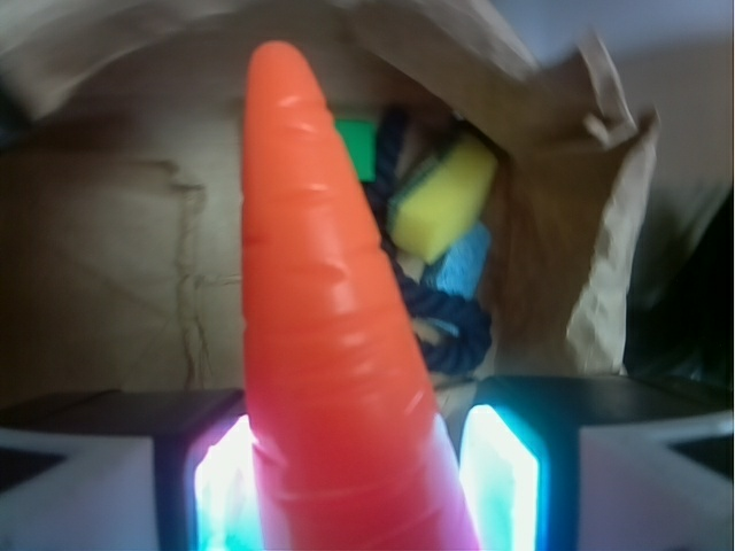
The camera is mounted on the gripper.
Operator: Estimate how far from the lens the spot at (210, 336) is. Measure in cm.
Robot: 17.4 cm
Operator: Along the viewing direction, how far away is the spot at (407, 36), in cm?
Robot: 12.4 cm
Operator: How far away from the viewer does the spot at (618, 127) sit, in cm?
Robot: 11.6 cm
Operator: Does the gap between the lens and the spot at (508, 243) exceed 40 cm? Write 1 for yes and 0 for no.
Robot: 0
